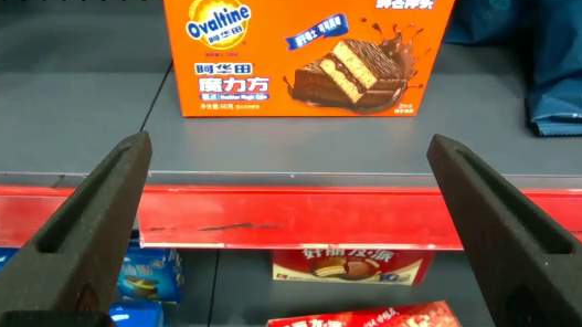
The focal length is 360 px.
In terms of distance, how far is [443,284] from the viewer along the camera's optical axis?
632 millimetres

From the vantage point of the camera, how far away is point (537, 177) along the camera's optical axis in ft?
0.787

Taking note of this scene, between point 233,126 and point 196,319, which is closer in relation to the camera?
point 233,126

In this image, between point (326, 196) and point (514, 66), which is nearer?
point (326, 196)

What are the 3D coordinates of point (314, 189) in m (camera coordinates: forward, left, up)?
(0.229, -0.014, -0.016)

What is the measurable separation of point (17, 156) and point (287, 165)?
0.179 meters

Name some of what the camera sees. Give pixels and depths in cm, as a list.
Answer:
- orange wafer box (308,33): 24.2 cm

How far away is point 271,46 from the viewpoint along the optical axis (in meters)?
0.244

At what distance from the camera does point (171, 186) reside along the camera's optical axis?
0.222 m

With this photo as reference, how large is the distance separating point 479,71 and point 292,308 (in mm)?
433

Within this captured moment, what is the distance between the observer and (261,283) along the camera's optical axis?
1.997 feet

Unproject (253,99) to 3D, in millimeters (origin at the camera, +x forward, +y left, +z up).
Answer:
(265, 28, 47)

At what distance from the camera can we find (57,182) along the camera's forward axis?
0.213m

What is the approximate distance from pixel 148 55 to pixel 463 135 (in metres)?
0.286

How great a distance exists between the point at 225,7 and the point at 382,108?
0.137 metres

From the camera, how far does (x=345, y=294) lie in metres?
0.608

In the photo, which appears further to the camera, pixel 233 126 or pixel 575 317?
pixel 233 126

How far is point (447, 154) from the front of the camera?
0.115 m
